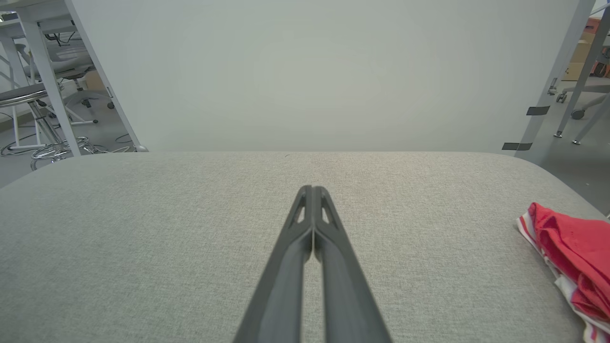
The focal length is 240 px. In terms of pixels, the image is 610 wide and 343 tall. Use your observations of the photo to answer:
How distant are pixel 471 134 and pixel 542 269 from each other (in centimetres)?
44.7

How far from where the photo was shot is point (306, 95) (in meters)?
0.616

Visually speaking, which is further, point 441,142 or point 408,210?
point 441,142

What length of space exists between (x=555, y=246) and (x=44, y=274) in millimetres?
540

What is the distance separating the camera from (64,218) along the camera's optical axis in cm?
33.5

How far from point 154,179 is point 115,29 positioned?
0.531m

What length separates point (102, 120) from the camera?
79.76 inches

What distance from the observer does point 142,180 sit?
40.1 cm

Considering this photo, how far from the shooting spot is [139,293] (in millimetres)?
227

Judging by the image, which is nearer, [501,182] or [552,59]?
[501,182]

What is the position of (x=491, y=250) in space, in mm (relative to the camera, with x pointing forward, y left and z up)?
(242, -199, -85)

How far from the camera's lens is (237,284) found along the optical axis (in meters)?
0.229

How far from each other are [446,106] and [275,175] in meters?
0.454

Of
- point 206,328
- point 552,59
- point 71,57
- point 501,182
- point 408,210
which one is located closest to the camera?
point 206,328

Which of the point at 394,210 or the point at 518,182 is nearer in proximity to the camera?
the point at 394,210

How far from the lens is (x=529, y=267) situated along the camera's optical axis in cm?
22.3

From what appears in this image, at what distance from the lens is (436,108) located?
1.852ft

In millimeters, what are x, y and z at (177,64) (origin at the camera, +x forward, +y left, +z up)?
(643, 350, 296)

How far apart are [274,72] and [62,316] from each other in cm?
57.4

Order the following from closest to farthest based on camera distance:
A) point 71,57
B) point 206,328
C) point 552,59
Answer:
point 206,328
point 552,59
point 71,57

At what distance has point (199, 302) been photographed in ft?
0.712

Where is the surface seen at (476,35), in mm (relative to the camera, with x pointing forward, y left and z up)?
(464, -353, 278)

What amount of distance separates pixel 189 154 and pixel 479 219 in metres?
0.510
